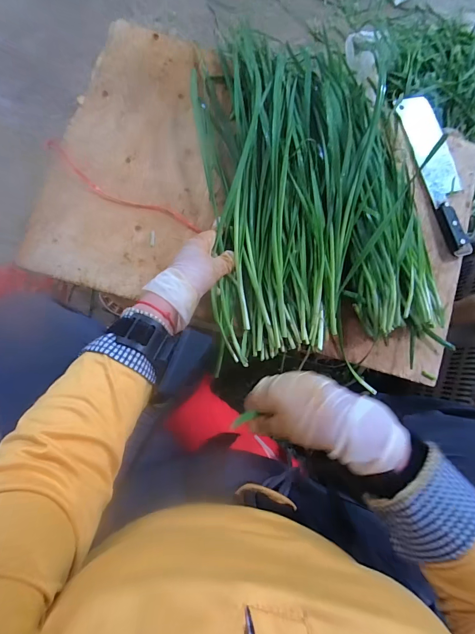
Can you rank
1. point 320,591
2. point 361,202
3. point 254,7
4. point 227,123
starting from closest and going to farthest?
point 320,591 < point 361,202 < point 227,123 < point 254,7

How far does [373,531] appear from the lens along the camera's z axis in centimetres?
33.9

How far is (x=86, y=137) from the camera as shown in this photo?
0.444 metres

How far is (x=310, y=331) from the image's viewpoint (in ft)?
1.398

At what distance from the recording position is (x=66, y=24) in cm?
86.3

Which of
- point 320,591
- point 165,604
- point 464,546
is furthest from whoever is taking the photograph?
point 464,546

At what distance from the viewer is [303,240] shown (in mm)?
425

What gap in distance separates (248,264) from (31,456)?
1.003 ft

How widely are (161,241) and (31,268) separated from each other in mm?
177

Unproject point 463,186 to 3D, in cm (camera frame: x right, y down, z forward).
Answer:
(36.2, -20.9, 50.8)

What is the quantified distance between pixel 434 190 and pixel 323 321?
28.6cm

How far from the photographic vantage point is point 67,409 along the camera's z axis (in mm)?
254

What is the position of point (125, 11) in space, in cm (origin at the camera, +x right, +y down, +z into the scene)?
(-31.2, -84.8, 88.3)

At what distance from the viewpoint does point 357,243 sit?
428mm

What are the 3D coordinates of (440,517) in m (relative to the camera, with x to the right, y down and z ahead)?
(0.158, 0.157, 0.248)

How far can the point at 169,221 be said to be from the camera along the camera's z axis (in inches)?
17.76

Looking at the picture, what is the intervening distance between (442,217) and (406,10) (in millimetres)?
979

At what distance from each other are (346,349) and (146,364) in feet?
0.952

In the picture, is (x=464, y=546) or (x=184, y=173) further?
(x=184, y=173)

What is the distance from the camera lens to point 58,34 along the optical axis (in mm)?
855

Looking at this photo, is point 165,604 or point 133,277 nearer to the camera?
point 165,604

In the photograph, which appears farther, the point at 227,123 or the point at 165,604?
the point at 227,123

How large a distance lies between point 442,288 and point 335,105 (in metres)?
0.318
